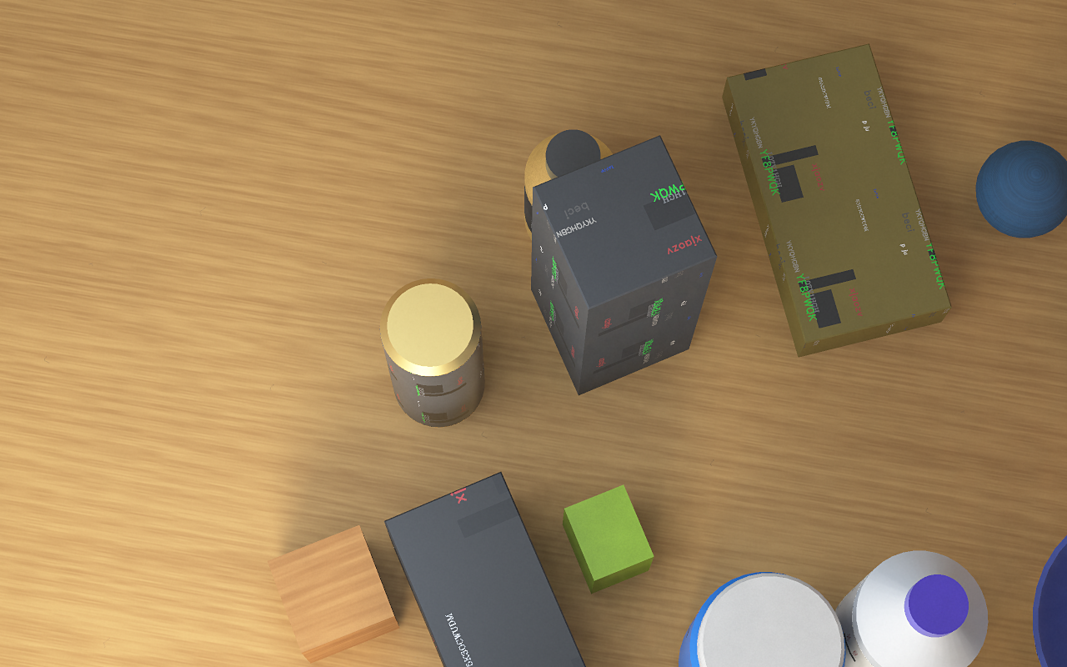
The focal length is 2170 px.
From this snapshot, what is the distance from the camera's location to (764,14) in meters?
1.320

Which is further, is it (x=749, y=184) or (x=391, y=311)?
(x=749, y=184)

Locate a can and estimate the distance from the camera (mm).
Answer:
(434,351), 1127 mm

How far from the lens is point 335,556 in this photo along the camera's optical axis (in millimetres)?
1181

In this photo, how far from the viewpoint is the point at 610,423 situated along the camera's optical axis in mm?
1255

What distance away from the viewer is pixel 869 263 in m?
1.245

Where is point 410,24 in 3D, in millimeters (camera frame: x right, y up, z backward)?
(-75, 188, -1317)

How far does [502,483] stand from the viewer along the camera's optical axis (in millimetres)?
1168

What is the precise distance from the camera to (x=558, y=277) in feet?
3.718

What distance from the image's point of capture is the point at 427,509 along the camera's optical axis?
1164 millimetres

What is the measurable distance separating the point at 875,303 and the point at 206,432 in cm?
39.2

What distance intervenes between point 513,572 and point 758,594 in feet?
0.433

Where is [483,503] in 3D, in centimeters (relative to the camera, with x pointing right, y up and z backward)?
(-2.7, -9.1, -116.5)

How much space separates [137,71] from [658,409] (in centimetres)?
37.5

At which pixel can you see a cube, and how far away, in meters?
(333, 594), 1.176 meters

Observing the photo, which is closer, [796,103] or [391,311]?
[391,311]

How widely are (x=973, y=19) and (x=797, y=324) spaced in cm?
23.3

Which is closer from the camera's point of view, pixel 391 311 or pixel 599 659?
pixel 391 311

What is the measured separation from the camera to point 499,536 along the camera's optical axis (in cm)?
116.0
